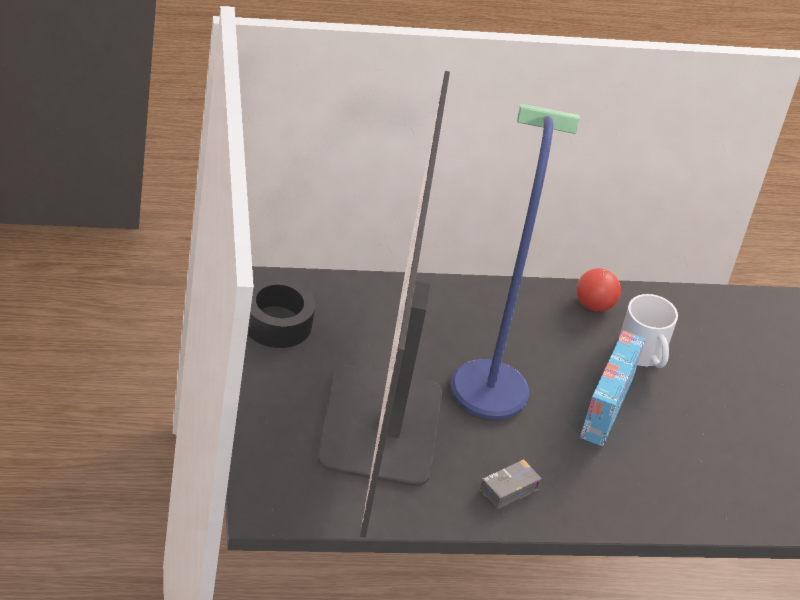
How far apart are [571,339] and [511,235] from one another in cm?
54.0

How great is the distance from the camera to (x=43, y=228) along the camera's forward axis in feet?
14.77

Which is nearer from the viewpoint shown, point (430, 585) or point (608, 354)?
point (608, 354)

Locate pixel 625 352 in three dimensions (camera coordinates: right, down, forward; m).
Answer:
(0.349, 0.081, 3.190)

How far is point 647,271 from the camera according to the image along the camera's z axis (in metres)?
3.93

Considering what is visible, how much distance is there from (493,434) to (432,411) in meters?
0.10

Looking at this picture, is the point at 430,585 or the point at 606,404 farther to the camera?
the point at 430,585

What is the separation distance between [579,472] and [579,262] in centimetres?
84.9

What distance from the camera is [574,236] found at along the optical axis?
3.85 metres

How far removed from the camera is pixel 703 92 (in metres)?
3.64

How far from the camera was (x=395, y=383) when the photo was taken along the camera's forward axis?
8.672ft

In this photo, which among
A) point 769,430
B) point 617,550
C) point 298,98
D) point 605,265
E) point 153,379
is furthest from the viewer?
point 153,379

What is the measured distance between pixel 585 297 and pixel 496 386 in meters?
0.25

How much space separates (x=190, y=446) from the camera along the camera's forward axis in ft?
10.77

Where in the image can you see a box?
(510, 484)

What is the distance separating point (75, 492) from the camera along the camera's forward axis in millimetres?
3975

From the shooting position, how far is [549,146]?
117.79 inches

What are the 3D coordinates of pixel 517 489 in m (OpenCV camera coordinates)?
(0.173, 0.279, 3.043)
